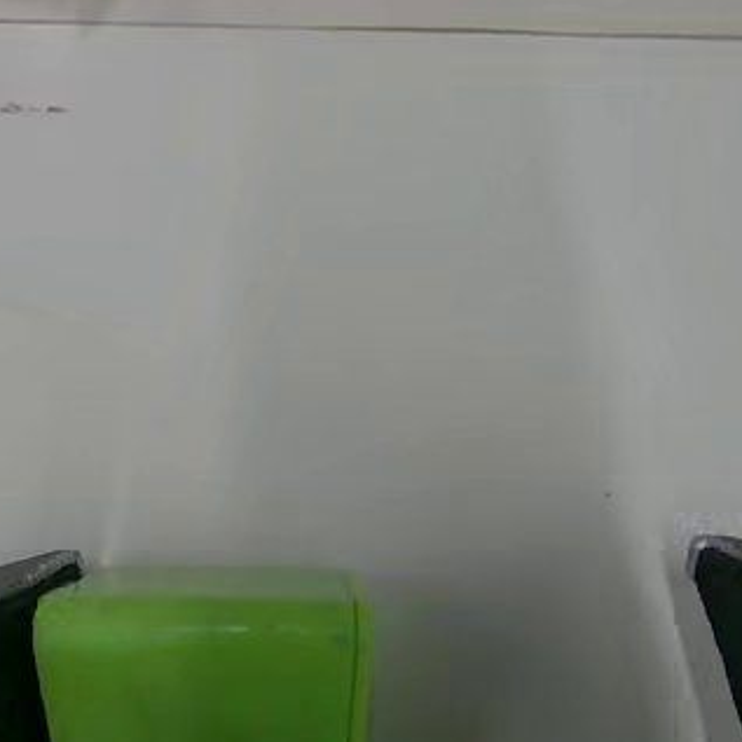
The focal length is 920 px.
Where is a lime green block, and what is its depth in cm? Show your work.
Position in the image: (202, 689)
Opposite edges: (47, 717), (366, 717)
Size in pixels = 366 - 47 = 319 px
Actual size ≈ 2.8 cm
Depth = focal length * actual size / size in pixels = 920 * 2.8 / 319 = 8.1 cm
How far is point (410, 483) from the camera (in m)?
0.122
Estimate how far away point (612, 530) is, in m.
0.119
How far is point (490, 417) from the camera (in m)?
0.128
